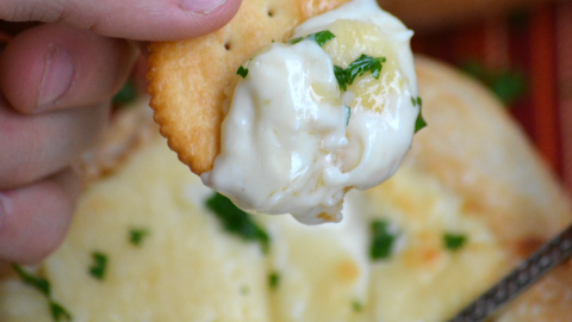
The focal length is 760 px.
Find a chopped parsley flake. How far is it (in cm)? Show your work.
Pixel: (237, 221)
Opposite edges: (209, 198), (268, 247)
Apparent span = sqrt((268 - 209)^2 + (247 - 198)^2) = 77 px
True span: about 1.7 cm
Distance from the camera = focal length * true span / apparent span = 760 * 1.7 / 77 = 16.8 cm
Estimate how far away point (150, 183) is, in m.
0.171
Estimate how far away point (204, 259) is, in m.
0.162
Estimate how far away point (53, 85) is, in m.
0.135
